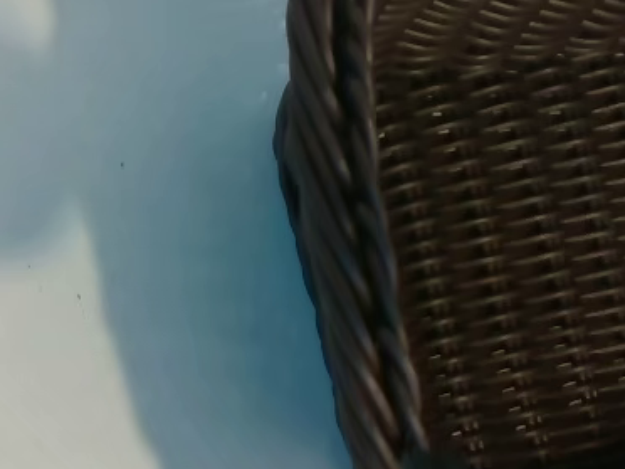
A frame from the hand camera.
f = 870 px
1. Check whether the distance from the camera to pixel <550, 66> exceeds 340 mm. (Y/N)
N
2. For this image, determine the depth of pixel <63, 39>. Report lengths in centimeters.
13.4 cm
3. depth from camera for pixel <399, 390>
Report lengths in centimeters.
10.6 cm
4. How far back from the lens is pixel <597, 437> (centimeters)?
15.1 cm
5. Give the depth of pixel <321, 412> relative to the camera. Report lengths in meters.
0.145 m
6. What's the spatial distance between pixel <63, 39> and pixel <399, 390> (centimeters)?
7.5 cm
